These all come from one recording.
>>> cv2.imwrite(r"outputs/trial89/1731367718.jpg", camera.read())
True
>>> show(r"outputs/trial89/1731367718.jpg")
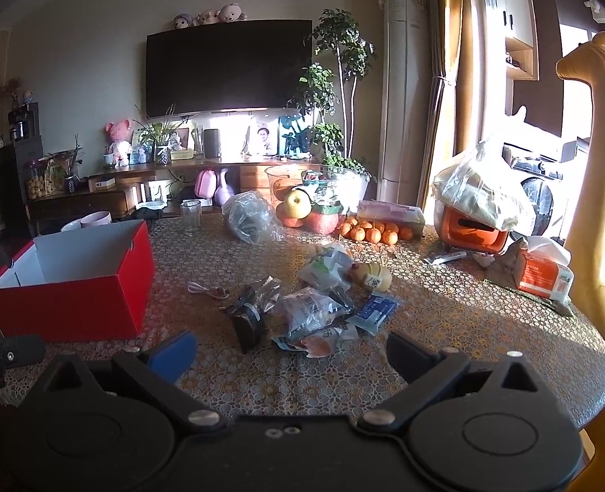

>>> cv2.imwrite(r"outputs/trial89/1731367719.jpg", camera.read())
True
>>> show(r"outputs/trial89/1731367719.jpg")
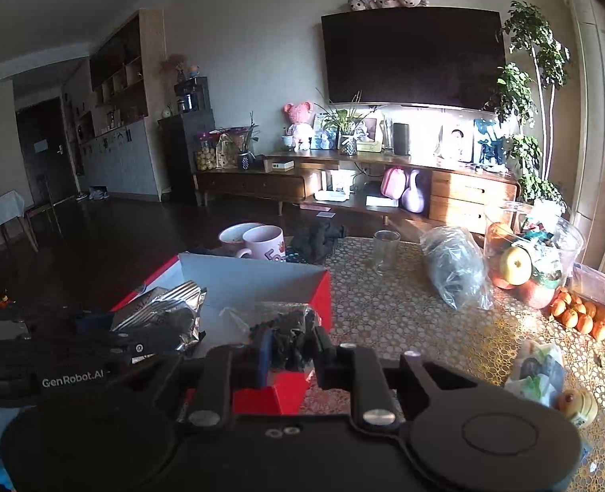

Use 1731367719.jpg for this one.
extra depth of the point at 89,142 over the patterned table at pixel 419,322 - 303 centimetres
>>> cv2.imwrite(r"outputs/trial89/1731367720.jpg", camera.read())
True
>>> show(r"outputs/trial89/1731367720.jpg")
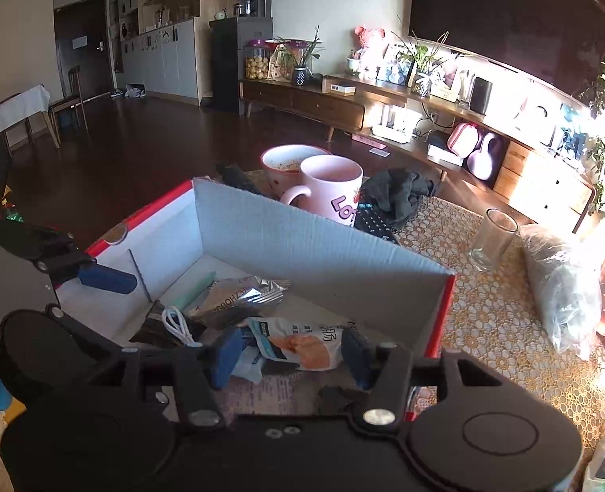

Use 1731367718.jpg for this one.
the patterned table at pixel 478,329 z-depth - 40 centimetres
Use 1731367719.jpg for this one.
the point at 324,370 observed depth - 9 centimetres
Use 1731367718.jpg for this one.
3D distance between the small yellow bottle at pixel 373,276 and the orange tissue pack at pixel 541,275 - 38 centimetres
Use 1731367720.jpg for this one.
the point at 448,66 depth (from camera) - 137 centimetres
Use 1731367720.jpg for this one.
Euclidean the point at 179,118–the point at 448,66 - 226 centimetres
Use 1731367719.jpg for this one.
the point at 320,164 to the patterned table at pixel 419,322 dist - 174 centimetres
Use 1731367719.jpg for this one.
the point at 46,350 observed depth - 10 centimetres
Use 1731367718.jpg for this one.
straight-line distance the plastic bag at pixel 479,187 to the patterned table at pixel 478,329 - 34 centimetres
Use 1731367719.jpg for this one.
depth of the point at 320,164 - 205 centimetres
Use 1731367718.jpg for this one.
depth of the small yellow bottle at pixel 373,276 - 47 centimetres
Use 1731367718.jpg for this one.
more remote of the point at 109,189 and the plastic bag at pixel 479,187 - the point at 109,189
